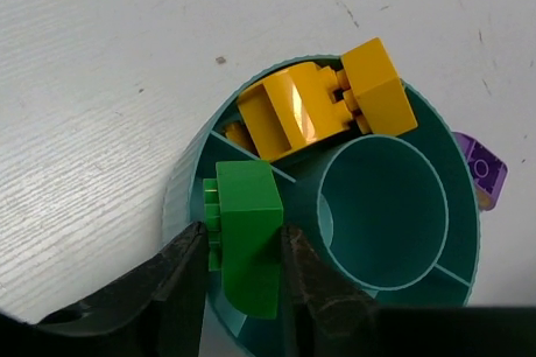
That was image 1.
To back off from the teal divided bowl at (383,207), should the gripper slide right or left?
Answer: left
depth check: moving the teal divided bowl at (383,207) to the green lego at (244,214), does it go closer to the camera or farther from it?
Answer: closer
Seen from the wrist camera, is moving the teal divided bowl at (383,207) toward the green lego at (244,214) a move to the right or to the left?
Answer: left
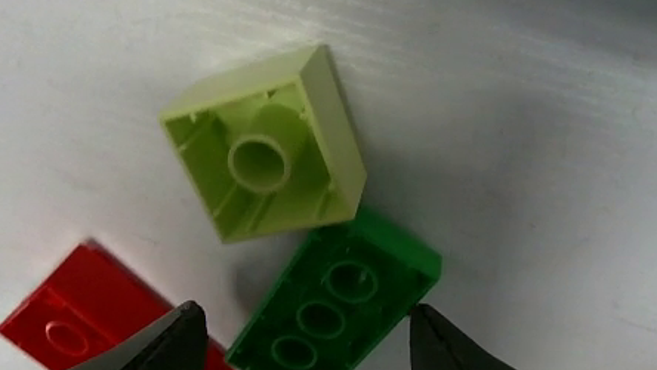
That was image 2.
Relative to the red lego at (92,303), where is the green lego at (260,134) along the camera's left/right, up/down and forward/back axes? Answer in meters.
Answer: 0.051 to the right / 0.037 up / 0.043 back
